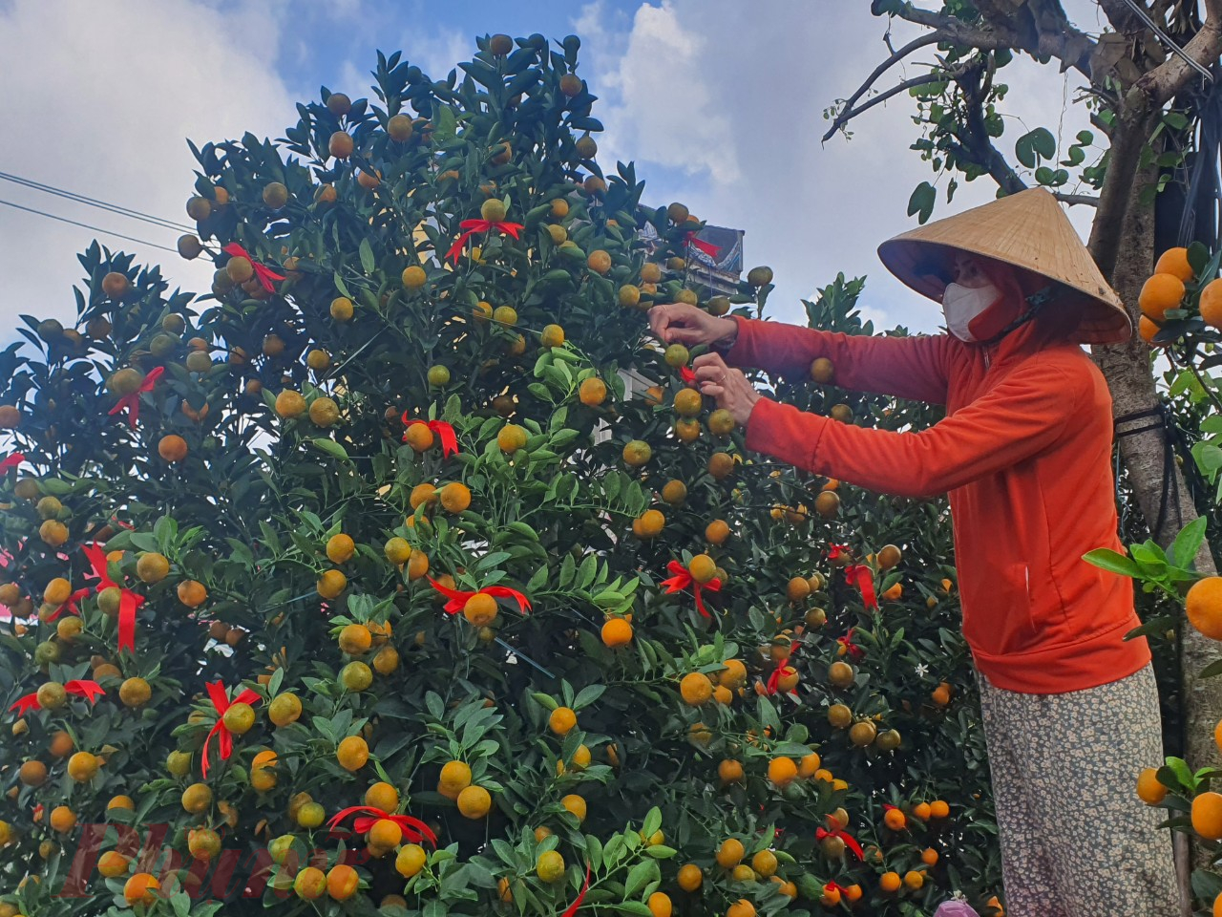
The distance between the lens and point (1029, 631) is 204 cm.
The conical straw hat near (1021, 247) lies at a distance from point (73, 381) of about 158 cm.
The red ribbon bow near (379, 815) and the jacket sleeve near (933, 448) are 99 cm apart.
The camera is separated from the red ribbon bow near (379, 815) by 164 cm.
